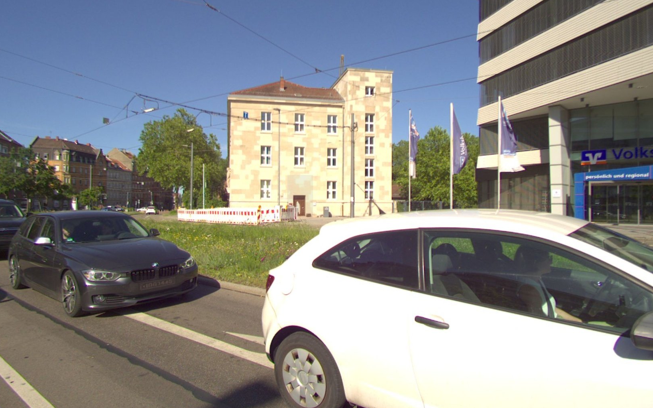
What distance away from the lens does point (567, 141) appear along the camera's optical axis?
30.6m

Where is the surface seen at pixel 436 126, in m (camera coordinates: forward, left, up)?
(71.06, -18.85, 12.99)

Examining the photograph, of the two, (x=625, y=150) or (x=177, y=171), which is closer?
(x=625, y=150)

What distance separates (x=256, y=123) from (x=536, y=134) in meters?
25.5

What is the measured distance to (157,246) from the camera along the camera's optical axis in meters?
5.99

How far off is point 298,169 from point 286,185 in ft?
6.99

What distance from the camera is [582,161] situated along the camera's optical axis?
3022cm

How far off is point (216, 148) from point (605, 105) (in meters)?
54.1

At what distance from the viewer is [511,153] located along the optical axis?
73.2ft

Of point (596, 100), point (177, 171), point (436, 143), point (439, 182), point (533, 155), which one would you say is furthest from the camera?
point (439, 182)

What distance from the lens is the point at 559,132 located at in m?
29.4

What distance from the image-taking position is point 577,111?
3074 cm

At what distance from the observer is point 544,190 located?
108 ft

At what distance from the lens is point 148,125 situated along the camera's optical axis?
215 ft

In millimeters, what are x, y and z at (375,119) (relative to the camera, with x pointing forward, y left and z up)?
(43215, -5097, 8816)

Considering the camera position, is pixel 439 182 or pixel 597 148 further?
pixel 439 182

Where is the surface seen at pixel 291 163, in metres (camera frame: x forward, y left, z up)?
(42.42, 3.79, 4.21)

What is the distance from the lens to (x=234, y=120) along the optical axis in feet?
134

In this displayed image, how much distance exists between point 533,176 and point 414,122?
14.6m

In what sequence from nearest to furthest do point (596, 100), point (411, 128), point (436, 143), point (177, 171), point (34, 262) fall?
point (34, 262), point (411, 128), point (596, 100), point (177, 171), point (436, 143)

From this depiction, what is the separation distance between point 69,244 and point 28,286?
2.90 ft

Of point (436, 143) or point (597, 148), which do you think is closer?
point (597, 148)

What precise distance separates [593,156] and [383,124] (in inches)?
762
